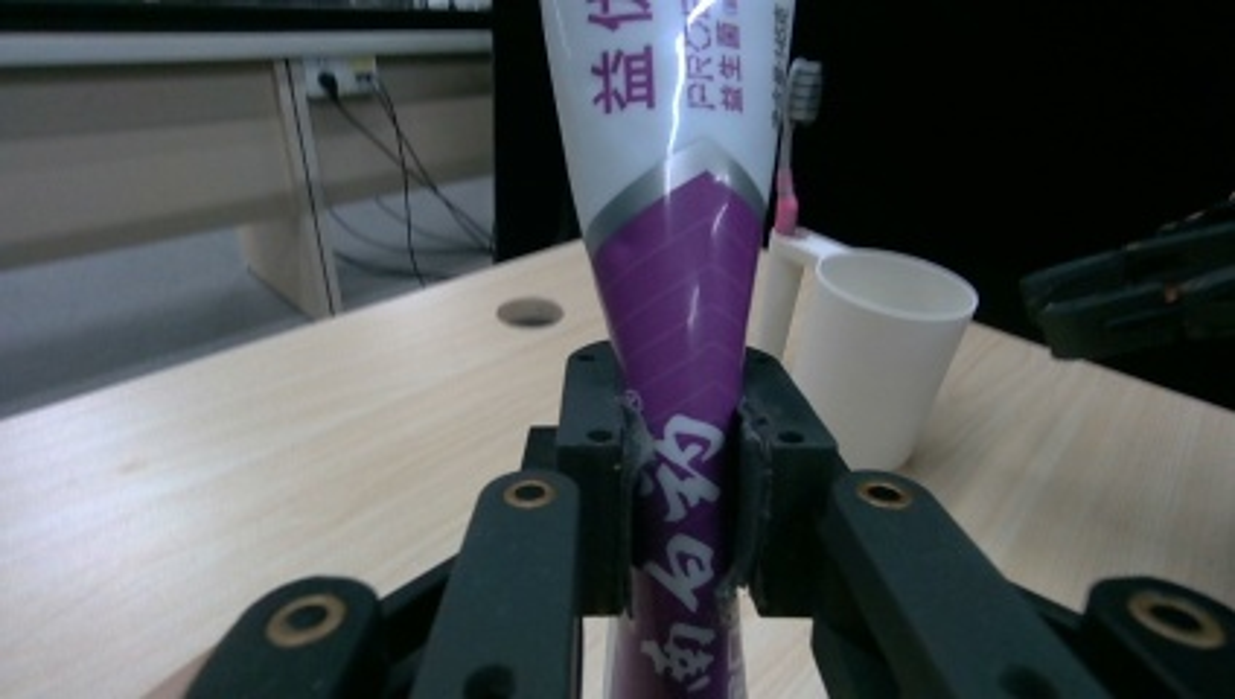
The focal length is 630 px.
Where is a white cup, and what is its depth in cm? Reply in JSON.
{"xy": [851, 353], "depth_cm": 29.2}
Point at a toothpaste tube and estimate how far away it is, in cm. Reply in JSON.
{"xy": [665, 68], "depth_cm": 7.1}
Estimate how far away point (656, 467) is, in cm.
7.6
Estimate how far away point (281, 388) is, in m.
0.365
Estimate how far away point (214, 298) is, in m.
1.786
